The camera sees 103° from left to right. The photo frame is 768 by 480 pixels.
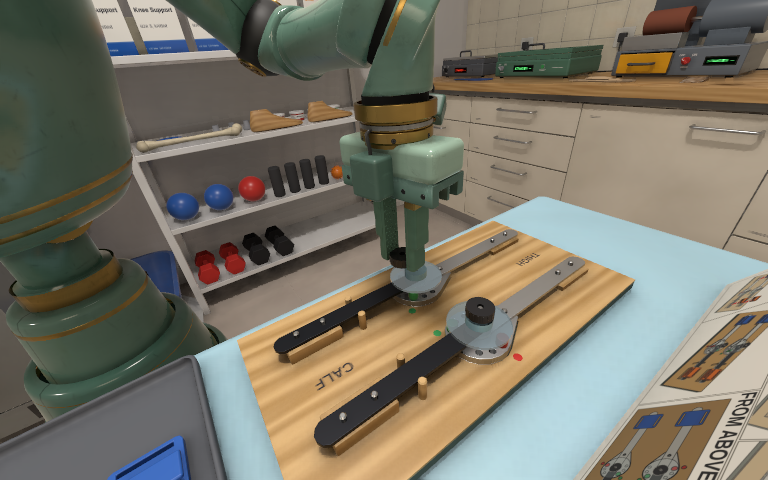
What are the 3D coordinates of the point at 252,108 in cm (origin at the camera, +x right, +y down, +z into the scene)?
(-71.2, -71.2, 166.2)

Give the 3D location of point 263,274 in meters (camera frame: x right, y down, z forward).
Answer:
(-0.715, 0.205, 1.822)

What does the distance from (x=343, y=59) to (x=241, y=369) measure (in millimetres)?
329

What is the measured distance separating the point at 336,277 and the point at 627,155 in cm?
144.7

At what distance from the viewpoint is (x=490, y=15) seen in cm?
205.3

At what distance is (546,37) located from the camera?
5.974 ft

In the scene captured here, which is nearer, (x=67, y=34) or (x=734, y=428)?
(x=734, y=428)

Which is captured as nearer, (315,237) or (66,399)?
(66,399)

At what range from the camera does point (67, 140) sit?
0.343 meters

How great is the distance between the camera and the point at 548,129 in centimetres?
142.8

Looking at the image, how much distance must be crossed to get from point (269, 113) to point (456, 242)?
4.103 feet

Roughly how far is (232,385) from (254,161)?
1.680m

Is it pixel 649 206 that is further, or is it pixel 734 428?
pixel 649 206

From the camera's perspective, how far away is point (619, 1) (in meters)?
1.502

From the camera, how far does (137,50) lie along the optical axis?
41.99 inches

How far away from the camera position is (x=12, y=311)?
17.87 inches

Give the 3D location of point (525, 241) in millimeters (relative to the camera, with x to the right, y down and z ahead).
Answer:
(222, 2, 482)

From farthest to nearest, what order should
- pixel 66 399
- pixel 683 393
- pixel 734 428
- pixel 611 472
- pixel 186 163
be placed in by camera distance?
1. pixel 186 163
2. pixel 66 399
3. pixel 683 393
4. pixel 611 472
5. pixel 734 428

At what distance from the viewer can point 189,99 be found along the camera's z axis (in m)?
1.496

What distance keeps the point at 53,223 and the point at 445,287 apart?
48.2 centimetres

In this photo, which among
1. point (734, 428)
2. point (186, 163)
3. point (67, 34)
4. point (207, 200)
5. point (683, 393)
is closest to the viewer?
point (734, 428)

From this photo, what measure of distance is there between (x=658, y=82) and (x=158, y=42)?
180.2cm

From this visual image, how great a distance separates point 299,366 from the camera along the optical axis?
1.028 feet
